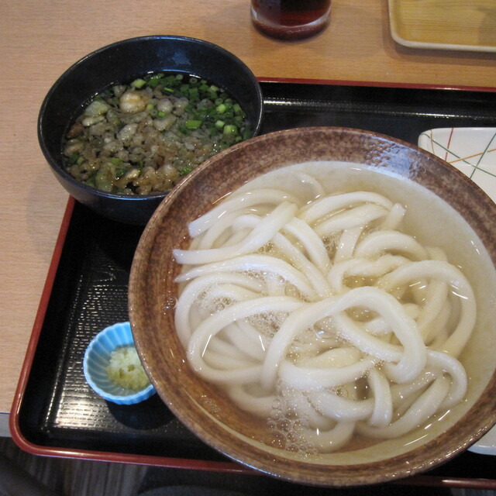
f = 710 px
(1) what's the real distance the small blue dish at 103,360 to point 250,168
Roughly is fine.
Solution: 15 cm
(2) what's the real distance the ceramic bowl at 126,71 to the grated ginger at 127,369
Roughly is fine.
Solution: 21 cm
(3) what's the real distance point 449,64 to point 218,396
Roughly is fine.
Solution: 34 cm
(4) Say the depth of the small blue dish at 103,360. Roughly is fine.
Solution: 43 cm
